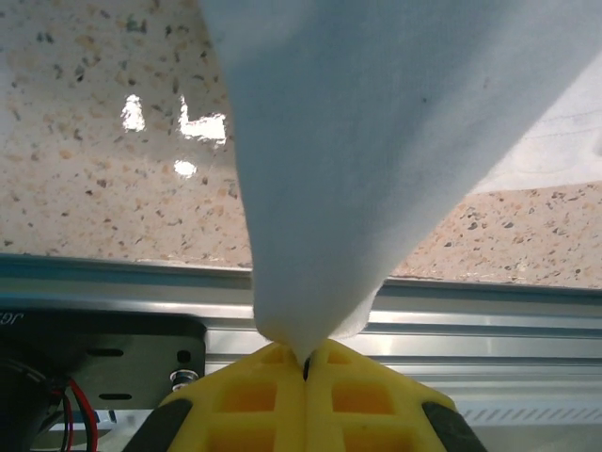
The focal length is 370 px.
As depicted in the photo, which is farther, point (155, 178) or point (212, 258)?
point (212, 258)

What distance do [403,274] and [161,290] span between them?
109 mm

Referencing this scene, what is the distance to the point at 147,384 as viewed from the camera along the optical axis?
190 mm

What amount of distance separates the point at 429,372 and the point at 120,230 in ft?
0.624

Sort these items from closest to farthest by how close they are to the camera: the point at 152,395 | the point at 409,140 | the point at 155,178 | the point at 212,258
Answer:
the point at 409,140, the point at 155,178, the point at 212,258, the point at 152,395

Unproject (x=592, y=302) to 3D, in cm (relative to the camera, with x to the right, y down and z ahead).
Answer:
(16.2, 4.3, 20.2)

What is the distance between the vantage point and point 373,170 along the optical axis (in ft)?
0.338

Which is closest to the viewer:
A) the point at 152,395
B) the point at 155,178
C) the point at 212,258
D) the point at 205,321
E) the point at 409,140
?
the point at 409,140

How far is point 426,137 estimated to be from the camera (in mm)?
105

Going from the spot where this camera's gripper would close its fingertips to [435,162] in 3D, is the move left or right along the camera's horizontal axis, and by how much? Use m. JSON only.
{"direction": "right", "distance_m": 0.039}

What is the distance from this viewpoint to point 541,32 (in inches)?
4.01

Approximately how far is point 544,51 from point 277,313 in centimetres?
10.8

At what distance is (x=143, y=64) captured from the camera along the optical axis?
10.2 centimetres

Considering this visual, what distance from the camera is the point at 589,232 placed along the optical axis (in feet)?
0.534

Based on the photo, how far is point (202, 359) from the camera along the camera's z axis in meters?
0.181

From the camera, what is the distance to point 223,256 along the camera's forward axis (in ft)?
0.493

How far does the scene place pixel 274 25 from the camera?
0.306 feet

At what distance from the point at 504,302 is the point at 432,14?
15.5cm

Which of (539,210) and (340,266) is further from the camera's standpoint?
(539,210)

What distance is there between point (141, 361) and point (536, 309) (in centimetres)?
20.8

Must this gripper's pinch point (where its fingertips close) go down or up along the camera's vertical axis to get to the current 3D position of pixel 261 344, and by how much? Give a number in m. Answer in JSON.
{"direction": "down", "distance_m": 0.027}

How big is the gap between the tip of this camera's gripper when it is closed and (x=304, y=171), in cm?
4.9

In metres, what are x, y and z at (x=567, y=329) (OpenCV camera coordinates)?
(0.155, 0.060, 0.211)

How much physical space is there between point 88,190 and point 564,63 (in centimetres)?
15.8

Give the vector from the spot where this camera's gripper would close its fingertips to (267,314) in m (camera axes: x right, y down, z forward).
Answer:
(-0.011, -0.009, 0.012)

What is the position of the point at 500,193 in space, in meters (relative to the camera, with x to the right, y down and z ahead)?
(0.079, -0.013, 0.144)
